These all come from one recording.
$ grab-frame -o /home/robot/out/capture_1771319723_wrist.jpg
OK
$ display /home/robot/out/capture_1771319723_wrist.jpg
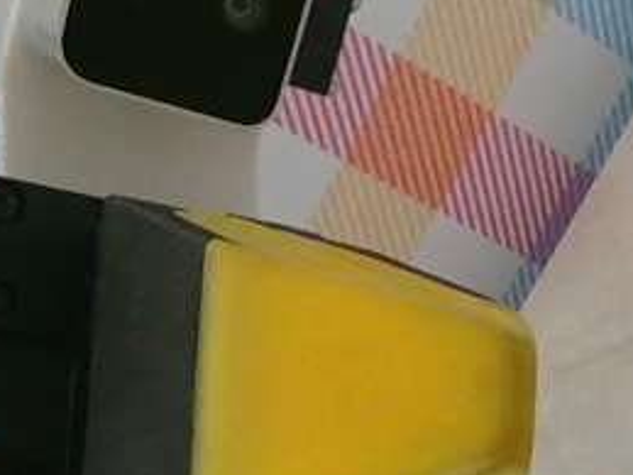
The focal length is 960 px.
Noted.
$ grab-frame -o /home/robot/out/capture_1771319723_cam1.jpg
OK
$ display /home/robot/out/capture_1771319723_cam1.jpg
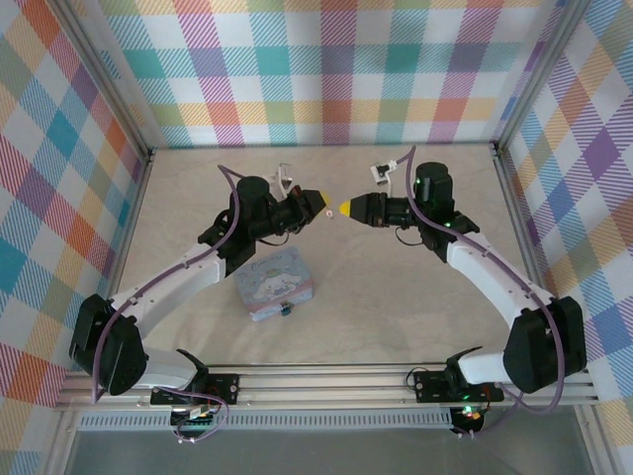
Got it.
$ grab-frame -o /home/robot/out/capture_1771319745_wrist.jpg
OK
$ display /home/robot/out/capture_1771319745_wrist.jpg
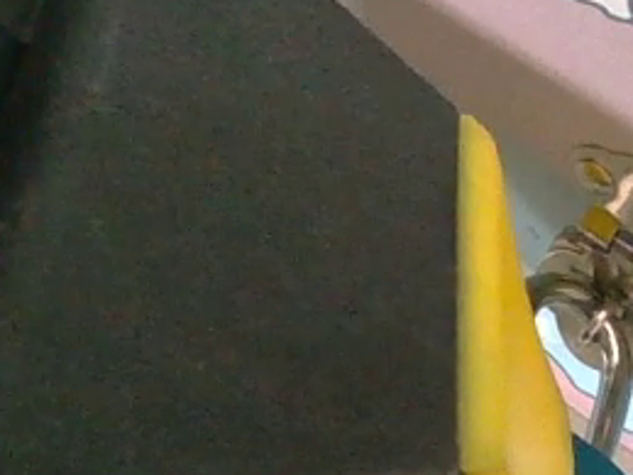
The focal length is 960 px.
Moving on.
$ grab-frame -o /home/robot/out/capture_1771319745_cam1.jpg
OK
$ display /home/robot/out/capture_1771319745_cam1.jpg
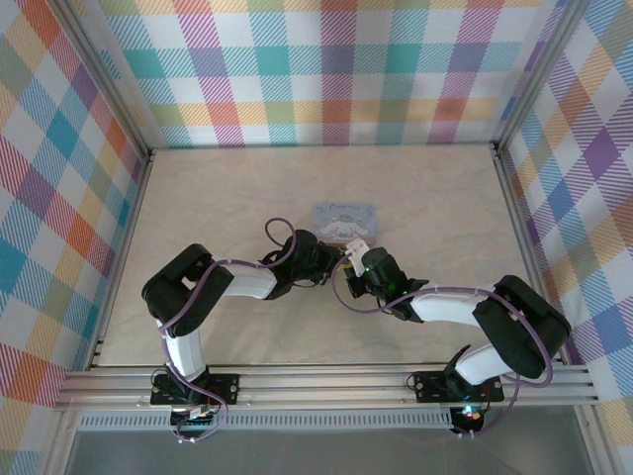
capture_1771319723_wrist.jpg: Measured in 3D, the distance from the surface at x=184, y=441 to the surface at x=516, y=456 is 3.8 centimeters.
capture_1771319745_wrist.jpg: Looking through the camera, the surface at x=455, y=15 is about 10.7 centimeters away.
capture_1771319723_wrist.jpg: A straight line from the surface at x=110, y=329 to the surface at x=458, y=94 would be 63.2 centimeters long.
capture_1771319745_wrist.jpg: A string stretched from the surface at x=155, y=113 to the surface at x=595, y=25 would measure 5.8 centimeters.
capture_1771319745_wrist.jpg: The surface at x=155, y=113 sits 6.4 centimeters from the camera.
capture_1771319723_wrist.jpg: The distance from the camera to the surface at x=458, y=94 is 74.3 centimeters.
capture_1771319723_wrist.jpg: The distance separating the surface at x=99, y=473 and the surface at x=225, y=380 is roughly 3.6 centimeters.
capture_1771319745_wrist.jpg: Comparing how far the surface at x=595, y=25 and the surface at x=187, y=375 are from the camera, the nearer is the surface at x=187, y=375.
